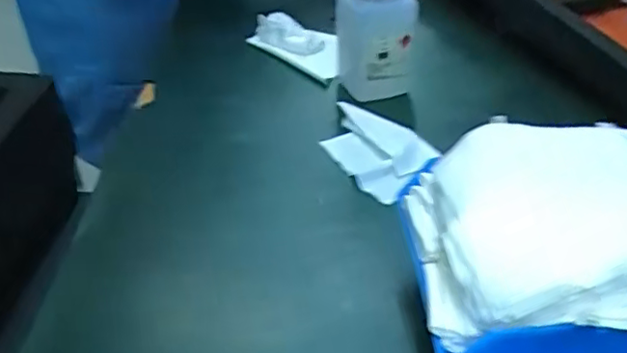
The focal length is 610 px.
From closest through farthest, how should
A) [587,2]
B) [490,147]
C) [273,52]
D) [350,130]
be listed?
[490,147] → [350,130] → [587,2] → [273,52]

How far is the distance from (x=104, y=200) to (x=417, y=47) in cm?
26.6

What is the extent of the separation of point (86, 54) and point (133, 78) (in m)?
0.146

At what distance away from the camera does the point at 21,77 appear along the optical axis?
0.398m

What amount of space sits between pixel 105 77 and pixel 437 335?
0.846 metres

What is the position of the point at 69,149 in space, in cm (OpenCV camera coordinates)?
(-16.6, -1.8, 42.3)

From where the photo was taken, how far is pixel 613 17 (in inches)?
21.14

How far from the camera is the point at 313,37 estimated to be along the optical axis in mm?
599

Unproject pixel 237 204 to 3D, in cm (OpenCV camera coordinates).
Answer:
(-5.0, 1.9, 40.1)

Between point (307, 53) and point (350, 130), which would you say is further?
point (307, 53)

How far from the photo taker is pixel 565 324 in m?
0.244

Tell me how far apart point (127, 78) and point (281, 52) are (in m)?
0.408

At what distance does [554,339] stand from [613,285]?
0.033 m

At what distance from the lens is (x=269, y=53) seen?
2.017ft

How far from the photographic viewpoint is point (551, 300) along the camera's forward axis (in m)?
0.239

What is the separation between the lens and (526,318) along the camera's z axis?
0.797 feet

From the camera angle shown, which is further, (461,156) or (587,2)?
(587,2)

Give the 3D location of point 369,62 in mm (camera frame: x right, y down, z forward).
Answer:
(44, -88, 478)

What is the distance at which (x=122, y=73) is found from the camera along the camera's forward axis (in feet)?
3.056

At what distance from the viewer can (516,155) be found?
313mm

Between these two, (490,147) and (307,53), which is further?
(307,53)

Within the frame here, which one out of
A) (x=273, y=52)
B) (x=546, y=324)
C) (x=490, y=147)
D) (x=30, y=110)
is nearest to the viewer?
(x=546, y=324)

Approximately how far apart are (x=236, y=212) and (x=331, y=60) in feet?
0.779
